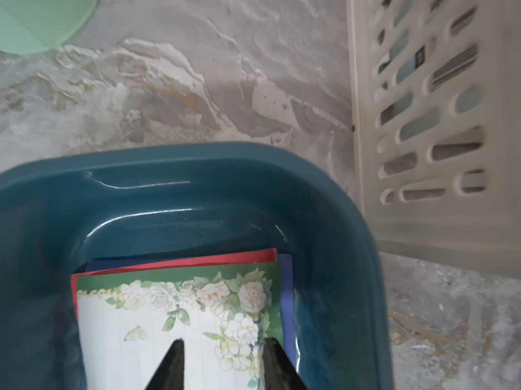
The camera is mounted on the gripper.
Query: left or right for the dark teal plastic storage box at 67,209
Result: I'd say left.
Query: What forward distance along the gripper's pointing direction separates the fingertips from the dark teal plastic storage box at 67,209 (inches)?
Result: Around 2.0 in to go.
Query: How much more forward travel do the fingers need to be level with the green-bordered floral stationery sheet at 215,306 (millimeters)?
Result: Roughly 35 mm ahead of the tips.
